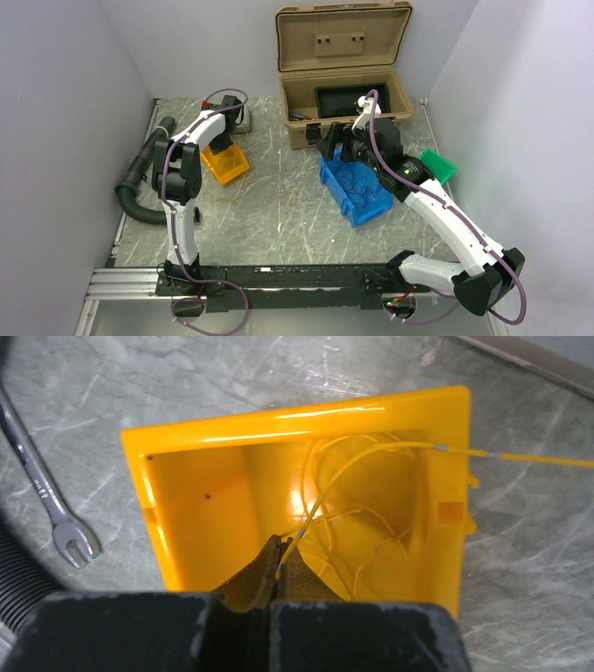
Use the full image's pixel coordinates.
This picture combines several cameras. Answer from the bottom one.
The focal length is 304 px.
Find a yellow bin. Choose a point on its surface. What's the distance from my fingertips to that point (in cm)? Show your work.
Where the fingertips would meet: at (283, 541), depth ≈ 14.9 cm
Yellow bin: at (204, 511), depth ≈ 14.6 cm
Forward = object depth − fingertip depth = 14.6 − 14.9 = -0.3 cm
Right of the fingertips ≈ -3.8 cm
Down from the fingertips ≈ -1.5 cm
Distance = √(forward² + right² + down²) = √((-0.3)² + (-3.8)² + (-1.5)²) = 4.1 cm
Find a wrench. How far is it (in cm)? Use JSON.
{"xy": [42, 490], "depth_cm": 25.1}
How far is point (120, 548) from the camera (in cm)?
25.3
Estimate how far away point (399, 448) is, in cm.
15.6
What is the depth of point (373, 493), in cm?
17.0
